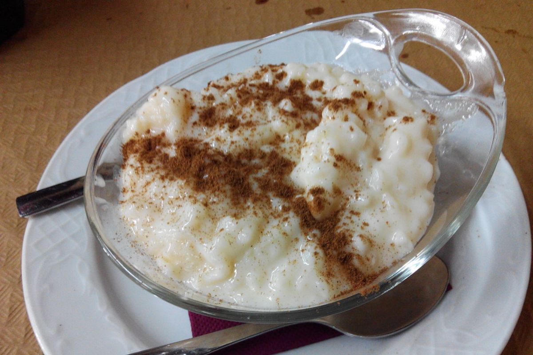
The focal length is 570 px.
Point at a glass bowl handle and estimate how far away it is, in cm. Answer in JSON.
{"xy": [451, 45], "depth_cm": 21.5}
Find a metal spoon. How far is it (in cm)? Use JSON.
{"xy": [59, 192], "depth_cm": 21.4}
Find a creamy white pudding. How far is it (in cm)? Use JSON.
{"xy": [277, 182], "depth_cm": 18.8}
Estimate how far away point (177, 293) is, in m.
0.170
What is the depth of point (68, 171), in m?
0.225
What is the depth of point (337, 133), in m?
0.188
